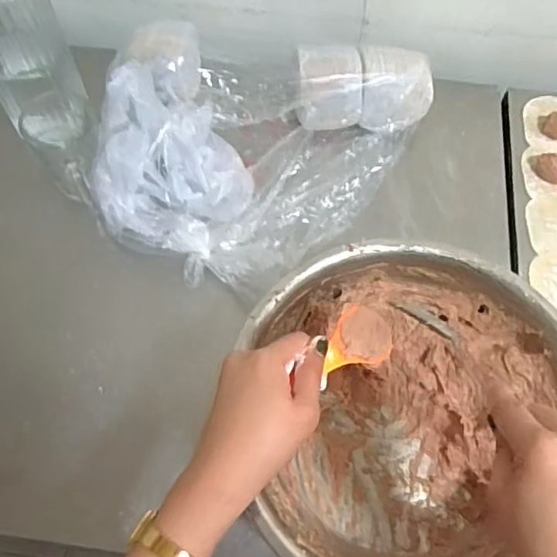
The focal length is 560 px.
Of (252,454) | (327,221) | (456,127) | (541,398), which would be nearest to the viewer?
(252,454)

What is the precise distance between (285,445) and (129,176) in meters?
0.350

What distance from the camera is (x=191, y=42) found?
661mm

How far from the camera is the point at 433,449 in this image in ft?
1.711

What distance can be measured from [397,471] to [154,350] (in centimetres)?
26.9

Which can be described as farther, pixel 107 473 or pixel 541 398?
pixel 107 473

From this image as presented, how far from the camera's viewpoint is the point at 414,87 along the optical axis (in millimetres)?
635

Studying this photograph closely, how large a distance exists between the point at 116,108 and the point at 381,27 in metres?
0.357

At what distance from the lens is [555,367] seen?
0.460 metres

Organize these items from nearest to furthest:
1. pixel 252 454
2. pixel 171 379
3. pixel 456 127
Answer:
pixel 252 454 → pixel 171 379 → pixel 456 127

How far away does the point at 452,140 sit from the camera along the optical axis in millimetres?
704

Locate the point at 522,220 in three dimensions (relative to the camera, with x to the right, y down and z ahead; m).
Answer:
(0.278, -0.066, 0.633)

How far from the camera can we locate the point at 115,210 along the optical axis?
578mm

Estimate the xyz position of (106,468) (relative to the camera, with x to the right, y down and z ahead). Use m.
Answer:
(-0.163, 0.180, 0.527)

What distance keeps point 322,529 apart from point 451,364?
0.613ft

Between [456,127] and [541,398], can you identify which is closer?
[541,398]

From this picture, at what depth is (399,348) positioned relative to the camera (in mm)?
524

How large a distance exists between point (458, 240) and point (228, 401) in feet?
1.280

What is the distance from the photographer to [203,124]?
61.3 centimetres

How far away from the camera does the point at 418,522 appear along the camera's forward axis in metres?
0.498

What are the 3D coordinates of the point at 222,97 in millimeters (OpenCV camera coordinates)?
(-61, -198, 607)

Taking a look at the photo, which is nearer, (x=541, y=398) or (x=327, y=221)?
(x=541, y=398)

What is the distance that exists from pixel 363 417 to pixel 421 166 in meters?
0.327
